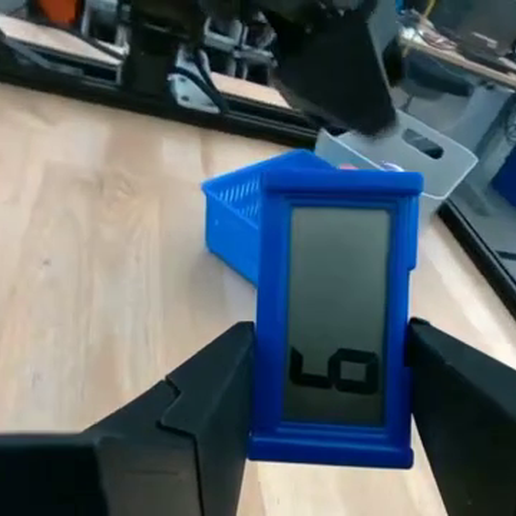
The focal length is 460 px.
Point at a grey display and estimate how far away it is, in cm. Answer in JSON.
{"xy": [340, 235], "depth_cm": 9.6}
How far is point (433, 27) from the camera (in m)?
2.491
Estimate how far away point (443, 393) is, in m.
0.083
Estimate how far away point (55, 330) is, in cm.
27.2
